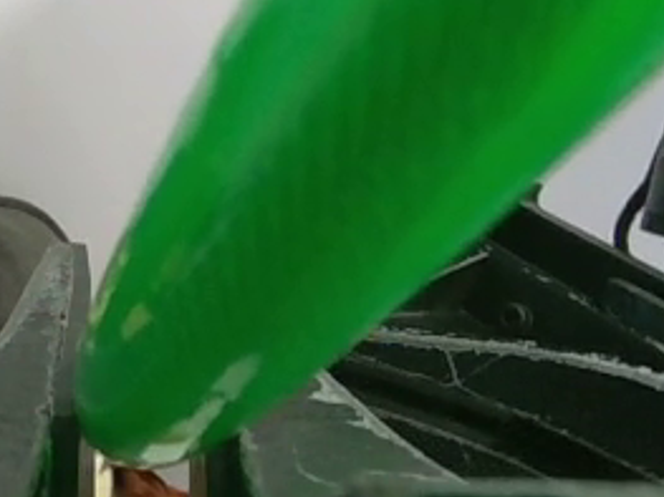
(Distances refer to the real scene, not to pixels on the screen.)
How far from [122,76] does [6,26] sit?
145mm

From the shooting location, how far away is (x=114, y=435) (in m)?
0.094

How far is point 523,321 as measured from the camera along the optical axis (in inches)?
9.97

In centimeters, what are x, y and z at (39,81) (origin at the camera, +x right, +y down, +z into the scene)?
(-24.8, -14.0, 89.2)

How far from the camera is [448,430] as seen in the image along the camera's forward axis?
0.768 feet

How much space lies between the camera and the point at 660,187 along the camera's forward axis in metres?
0.328

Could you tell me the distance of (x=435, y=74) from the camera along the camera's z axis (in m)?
0.057

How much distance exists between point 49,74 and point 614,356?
741mm

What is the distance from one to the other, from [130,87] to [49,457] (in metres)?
0.927

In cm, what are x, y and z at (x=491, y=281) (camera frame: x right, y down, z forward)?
(3.5, 0.7, 26.0)

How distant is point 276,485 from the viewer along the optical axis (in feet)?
0.246

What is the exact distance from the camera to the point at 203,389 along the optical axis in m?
0.085

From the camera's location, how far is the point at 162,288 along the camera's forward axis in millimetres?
77

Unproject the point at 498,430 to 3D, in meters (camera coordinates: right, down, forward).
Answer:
(0.032, 0.036, 0.234)

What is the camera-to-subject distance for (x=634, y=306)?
9.74 inches

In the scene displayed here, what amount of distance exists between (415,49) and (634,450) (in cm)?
18.8
